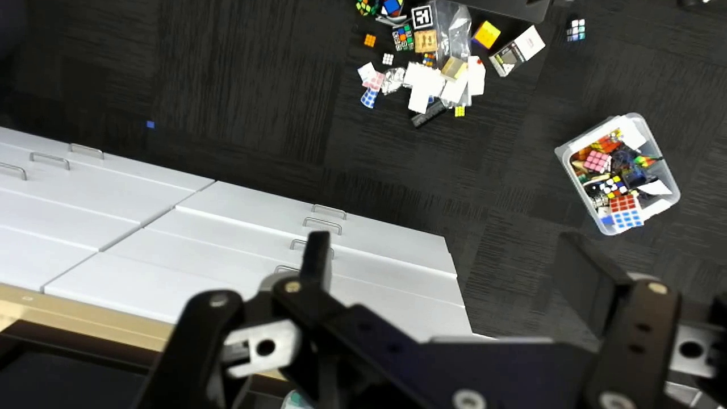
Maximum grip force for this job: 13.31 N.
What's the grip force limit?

13.31 N

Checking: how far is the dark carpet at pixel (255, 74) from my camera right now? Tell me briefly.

1.39m or so.

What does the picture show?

A gripper above white drawers and a dark carpet, with a pile of small items and a plastic bin full of colourful puzzle cubes and other things on the floor.

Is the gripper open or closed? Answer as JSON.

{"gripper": "open"}

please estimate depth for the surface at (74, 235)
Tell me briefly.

0.87m or so.

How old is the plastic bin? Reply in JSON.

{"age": null, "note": "can't tell from the photo"}

